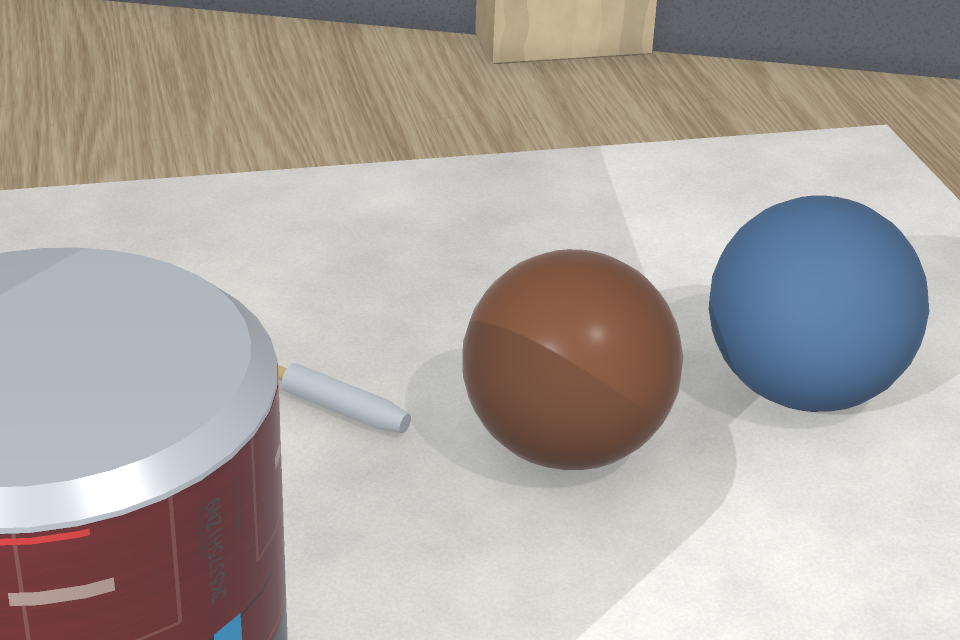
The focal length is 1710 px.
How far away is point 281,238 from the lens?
517mm

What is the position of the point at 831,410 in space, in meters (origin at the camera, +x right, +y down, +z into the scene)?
(0.090, 0.023, 0.436)

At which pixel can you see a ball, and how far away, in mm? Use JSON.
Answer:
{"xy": [819, 303], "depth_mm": 414}

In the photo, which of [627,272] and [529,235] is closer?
[627,272]

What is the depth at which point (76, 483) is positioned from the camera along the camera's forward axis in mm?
238

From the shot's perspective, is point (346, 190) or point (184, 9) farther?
point (184, 9)

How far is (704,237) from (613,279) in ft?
0.431

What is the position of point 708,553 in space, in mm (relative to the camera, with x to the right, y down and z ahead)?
(53, 54, 400)

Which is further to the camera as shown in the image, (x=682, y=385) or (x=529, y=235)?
(x=529, y=235)

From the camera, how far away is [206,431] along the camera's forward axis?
25.0 cm

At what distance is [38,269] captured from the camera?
285 millimetres

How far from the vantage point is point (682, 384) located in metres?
0.458

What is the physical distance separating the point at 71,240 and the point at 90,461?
281 mm

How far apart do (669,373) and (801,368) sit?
39 mm

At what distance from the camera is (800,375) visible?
0.422 meters

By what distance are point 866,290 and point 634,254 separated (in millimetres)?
112

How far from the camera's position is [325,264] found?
505 mm

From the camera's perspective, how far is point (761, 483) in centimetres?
42.3
